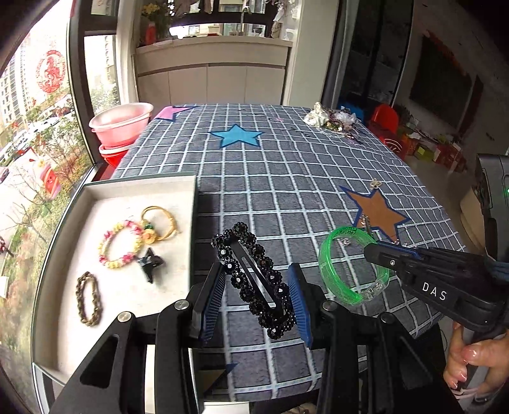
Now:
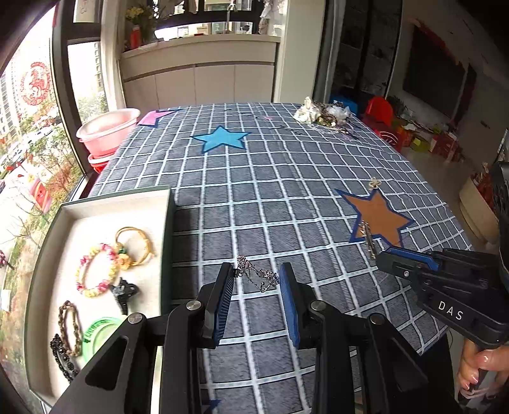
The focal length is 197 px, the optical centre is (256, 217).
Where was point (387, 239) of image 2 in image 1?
[385, 232]
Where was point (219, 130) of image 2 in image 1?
[235, 128]
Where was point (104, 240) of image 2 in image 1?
[129, 218]
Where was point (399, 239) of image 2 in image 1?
[396, 232]
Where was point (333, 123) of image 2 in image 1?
[340, 128]
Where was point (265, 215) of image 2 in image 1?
[279, 203]
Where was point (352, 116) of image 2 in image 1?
[358, 122]
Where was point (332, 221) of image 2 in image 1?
[336, 212]
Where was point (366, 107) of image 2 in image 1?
[373, 114]
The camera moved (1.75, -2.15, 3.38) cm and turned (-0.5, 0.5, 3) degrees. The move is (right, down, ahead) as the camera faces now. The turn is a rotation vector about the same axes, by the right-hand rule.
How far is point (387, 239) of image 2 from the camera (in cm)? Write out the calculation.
Match in image 1: (385, 232)
Lens distortion: too large to triangulate
Depth by eye: about 23.8 cm
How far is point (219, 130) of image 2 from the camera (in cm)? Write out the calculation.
Match in image 1: (235, 128)
Lens distortion: too large to triangulate
Depth by eye: about 42.1 cm
